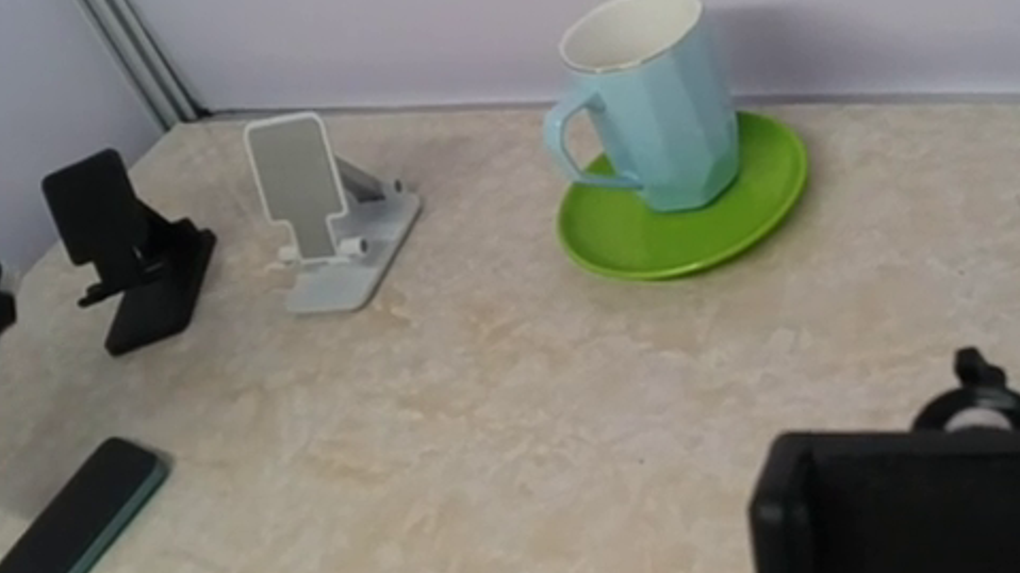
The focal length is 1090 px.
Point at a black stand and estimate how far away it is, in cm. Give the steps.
Position in the image: (150, 258)
Edges: (102, 151), (171, 335)
Size in pixels = √((171 - 102)² + (335 - 151)²) = 197 px
True size ≈ 13.6 cm
Distance from the camera = focal length · true size / size in pixels = 1090 · 13.6 / 197 = 75.2 cm
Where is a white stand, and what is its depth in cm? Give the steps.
Position in the image: (348, 218)
Edges: (320, 121), (365, 300)
Size in pixels = √((365 - 320)² + (300 - 121)²) = 185 px
True size ≈ 11.6 cm
Distance from the camera = focal length · true size / size in pixels = 1090 · 11.6 / 185 = 68.3 cm
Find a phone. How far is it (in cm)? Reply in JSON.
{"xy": [64, 542], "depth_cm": 58.2}
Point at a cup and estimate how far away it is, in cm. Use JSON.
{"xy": [650, 90], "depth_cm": 56.1}
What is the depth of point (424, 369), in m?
0.608
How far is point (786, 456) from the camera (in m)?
0.177
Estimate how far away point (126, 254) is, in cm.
71.7
